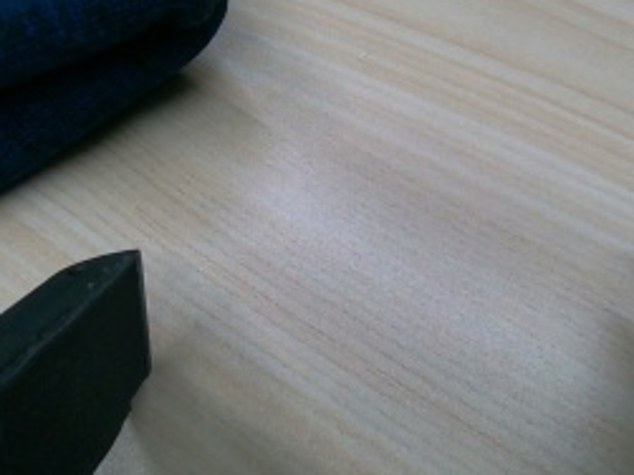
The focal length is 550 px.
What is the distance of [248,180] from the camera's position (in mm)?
119

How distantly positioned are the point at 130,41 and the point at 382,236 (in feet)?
0.227

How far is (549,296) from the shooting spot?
10.5cm

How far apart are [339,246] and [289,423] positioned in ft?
0.116

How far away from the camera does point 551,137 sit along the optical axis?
4.75 inches

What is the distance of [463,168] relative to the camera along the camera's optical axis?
118 mm

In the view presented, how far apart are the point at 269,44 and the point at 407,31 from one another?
0.115 ft

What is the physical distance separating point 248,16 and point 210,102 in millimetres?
29

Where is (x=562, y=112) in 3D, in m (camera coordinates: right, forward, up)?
(0.057, 0.123, 0.029)

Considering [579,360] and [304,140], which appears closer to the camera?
[579,360]

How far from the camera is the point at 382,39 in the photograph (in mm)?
136

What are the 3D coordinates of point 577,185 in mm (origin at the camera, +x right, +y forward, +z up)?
(56, 115, 11)

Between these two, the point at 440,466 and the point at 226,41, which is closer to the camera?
the point at 440,466

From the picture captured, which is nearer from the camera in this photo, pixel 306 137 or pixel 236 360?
pixel 236 360

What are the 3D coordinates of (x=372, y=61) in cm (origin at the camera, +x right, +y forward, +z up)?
(1.4, 13.2, 4.3)

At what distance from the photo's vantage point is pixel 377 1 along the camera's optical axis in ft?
0.465

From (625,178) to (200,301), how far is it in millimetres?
93

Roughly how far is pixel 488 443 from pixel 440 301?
27mm

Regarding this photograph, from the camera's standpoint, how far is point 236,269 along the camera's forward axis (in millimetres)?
110

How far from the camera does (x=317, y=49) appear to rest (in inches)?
5.32

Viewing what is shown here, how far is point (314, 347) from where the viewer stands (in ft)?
0.336
